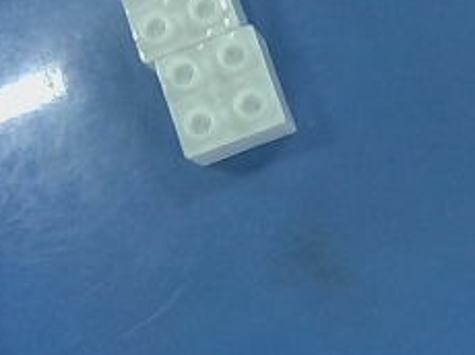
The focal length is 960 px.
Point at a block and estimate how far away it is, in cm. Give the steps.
Pixel: (217, 83)
Opposite edges: (204, 43), (242, 149)
Span in pixels = sqrt((242 - 204)**2 + (149 - 43)**2) = 113 px
True span ~ 3.6 cm
Depth = focal length * true span / span in pixels = 960 * 3.6 / 113 = 30.6 cm
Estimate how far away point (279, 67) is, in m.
0.318
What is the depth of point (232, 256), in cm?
31.6
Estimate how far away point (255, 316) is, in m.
0.313
